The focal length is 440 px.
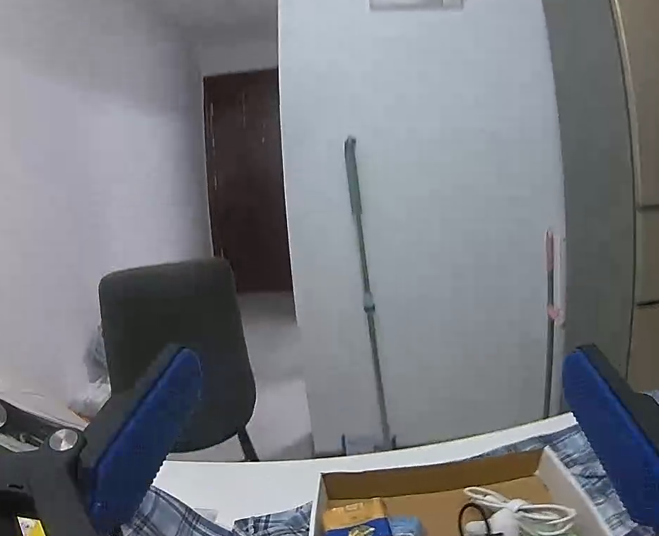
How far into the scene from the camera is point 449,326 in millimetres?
1462

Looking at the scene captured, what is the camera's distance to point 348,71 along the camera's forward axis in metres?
1.330

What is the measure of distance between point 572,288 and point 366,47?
1094 millimetres

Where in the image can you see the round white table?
[235, 483]

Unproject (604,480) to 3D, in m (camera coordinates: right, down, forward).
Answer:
(0.285, 0.243, 0.362)

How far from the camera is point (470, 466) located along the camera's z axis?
0.401 meters

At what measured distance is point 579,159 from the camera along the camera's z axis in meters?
1.171

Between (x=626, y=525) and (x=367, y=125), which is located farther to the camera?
(x=367, y=125)

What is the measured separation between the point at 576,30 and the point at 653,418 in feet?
4.482

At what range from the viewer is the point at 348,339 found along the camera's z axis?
4.930ft

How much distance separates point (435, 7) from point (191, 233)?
9.865 feet

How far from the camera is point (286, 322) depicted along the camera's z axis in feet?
11.528

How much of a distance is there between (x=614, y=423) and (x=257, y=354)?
2.931m

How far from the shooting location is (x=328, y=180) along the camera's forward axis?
1406mm

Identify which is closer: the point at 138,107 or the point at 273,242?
the point at 138,107

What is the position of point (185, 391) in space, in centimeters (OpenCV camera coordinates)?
(-4.0, 3.4, 11.2)

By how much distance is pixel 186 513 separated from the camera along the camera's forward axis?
0.310m

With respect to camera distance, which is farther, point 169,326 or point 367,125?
point 367,125
